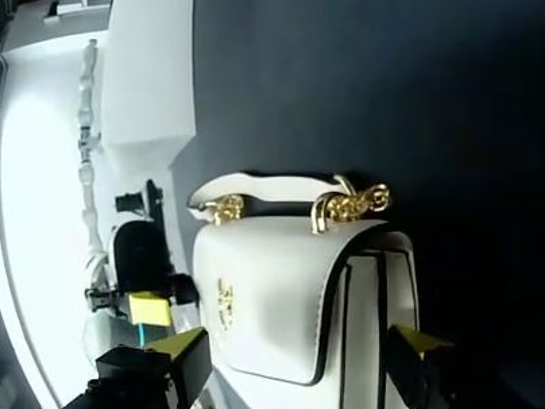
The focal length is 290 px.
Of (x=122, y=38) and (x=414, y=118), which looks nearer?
(x=414, y=118)

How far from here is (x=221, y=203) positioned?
237 mm

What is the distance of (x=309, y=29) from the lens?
15.7 centimetres

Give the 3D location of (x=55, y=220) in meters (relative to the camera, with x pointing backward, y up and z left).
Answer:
(-1.759, -0.090, 1.696)

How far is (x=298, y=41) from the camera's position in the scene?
0.169 m

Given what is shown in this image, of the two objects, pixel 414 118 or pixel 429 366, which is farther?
pixel 414 118

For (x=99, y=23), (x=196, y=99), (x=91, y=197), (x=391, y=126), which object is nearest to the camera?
(x=391, y=126)

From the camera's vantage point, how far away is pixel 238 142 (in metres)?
0.273

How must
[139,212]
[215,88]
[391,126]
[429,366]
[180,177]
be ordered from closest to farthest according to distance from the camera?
[429,366] → [391,126] → [215,88] → [180,177] → [139,212]

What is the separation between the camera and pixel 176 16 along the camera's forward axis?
38.7 centimetres

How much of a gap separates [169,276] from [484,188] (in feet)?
1.113

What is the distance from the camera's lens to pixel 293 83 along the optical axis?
181mm

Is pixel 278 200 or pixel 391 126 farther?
pixel 278 200

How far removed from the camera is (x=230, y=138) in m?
0.290

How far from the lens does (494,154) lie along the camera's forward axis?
7.7 centimetres

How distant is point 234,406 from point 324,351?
0.612 metres

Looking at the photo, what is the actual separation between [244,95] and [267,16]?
7.6cm

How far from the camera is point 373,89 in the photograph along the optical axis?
12.3 cm

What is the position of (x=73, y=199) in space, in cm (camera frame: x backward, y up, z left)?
(-180.3, 6.8, 152.5)

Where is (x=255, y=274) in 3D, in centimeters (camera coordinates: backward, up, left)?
(-13.6, -3.4, 0.8)

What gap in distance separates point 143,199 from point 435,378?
6.414ft

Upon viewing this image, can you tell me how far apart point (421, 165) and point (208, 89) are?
30.8 centimetres

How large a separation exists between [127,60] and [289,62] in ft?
1.047
